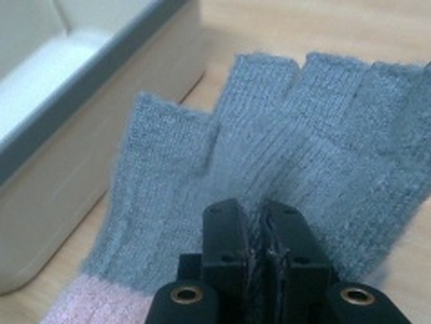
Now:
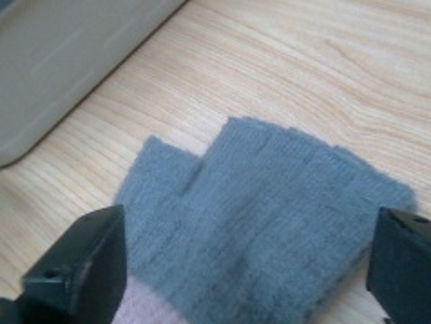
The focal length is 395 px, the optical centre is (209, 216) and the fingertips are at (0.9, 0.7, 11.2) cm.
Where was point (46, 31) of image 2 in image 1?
[62, 164]
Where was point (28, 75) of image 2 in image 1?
[44, 204]
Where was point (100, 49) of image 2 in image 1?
[102, 167]
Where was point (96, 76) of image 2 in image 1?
[100, 191]
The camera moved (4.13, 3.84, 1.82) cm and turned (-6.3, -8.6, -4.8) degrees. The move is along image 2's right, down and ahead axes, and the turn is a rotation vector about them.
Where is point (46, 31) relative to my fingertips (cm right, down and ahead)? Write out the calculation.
Same point in image 1: (62, 164)
Lens distortion: small
Without the rotation = (62, 164) rotated by (6.3, 8.6, 4.8) degrees = (130, 113)
Shift in x = 130 - 46 = 84 px
Pixels from centre = 130 - 209 = -79 px
Depth = (focal length * move right - pixels from centre * move ahead) / shift = (395 * 4.13 - (-79) * 1.82) / 84 = (1631.35 - (-143.78)) / 84 = 1775.13 / 84 = 21.1 cm
Right of the camera = (x - centre x) * depth / focal length = (46 - 209) * 21.1 / 395 = -8.7 cm
Down from the camera = (y - centre y) * depth / focal length = (31 - 216) * 21.1 / 395 = -9.9 cm
Offset = (right, down, depth) - fingertips = (-8.7, -9.9, 21.1) - (0.9, 0.7, 11.2) = (-9.6, -10.6, 9.9) cm
Is that point where the fingertips would close? no
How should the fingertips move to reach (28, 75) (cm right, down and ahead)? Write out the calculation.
Same point in image 1: (44, 204)
Lens distortion: small
Without the rotation = (44, 204) rotated by (6.3, 8.6, 4.8) degrees = (112, 151)
Shift in x = 112 - 28 = 84 px
Pixels from centre = 112 - 209 = -97 px
Depth = (focal length * move right - pixels from centre * move ahead) / shift = (395 * 4.13 - (-97) * 1.82) / 84 = (1631.35 - (-176.54)) / 84 = 1807.89 / 84 = 21.5 cm
Right of the camera ~ -10.0 cm
Down from the camera ~ -7.8 cm
Offset = (right, down, depth) - fingertips = (-10.0, -7.8, 21.5) - (0.9, 0.7, 11.2) = (-10.9, -8.5, 10.3) cm
Is that point where the fingertips would close? no
